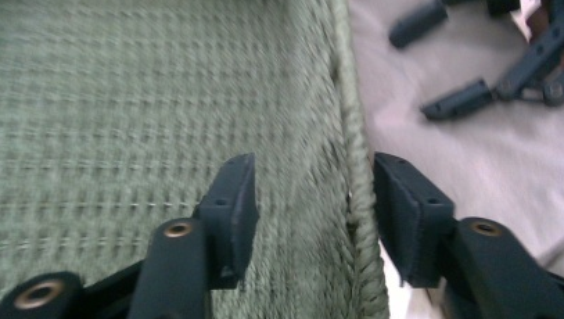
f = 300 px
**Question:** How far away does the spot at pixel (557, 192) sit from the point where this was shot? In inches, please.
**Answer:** 6.3 inches

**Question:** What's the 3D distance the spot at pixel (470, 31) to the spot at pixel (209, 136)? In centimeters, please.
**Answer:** 20.1 centimeters

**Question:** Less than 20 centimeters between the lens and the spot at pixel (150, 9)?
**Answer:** No

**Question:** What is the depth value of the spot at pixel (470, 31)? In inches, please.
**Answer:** 8.5 inches

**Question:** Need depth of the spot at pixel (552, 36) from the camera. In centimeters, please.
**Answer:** 16.0 centimeters

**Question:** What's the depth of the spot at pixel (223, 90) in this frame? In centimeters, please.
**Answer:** 21.4 centimeters

